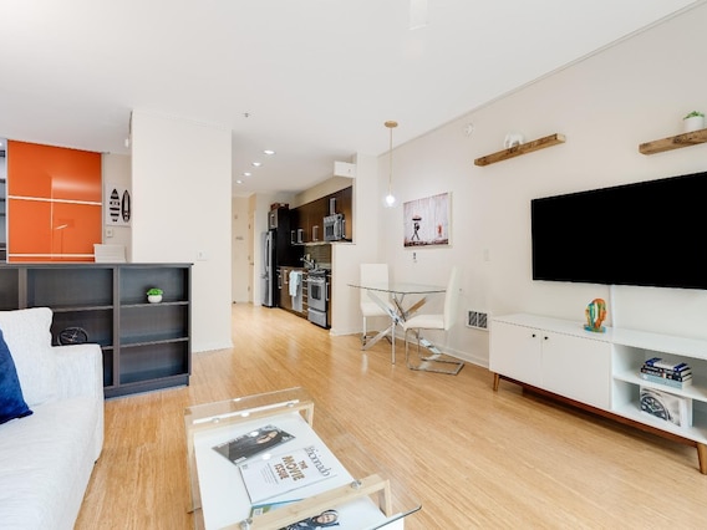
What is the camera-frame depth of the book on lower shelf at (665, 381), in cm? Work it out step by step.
Edges: (640, 377), (691, 379)
Real span parallel to the image plane ≈ 28.9 cm
Span in pixels = √((691 − 640)² + (379 − 377)²) = 51 px
Focal length ≈ 370 px
Depth = focal length × real span / span in pixels = 370 × 28.9 / 51 = 209.7 cm
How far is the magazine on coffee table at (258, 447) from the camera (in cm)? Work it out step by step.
Edges: (212, 448), (294, 437)
Real span parallel to the image plane ≈ 35.7 cm
Span in pixels = √((294 − 212)² + (448 − 437)²) = 83 px
Depth = focal length × real span / span in pixels = 370 × 35.7 / 83 = 159.1 cm
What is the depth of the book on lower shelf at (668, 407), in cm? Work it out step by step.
Edges: (639, 399), (692, 415)
Real span parallel to the image plane ≈ 31.4 cm
Span in pixels = √((692 − 639)² + (415 − 399)²) = 55 px
Depth = focal length × real span / span in pixels = 370 × 31.4 / 55 = 211.2 cm
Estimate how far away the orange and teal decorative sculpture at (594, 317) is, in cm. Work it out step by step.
Edges: (596, 298), (595, 332)
Real span parallel to the image plane ≈ 23.5 cm
Span in pixels = √((596 − 595)² + (332 − 298)²) = 34 px
Depth = focal length × real span / span in pixels = 370 × 23.5 / 34 = 255.7 cm
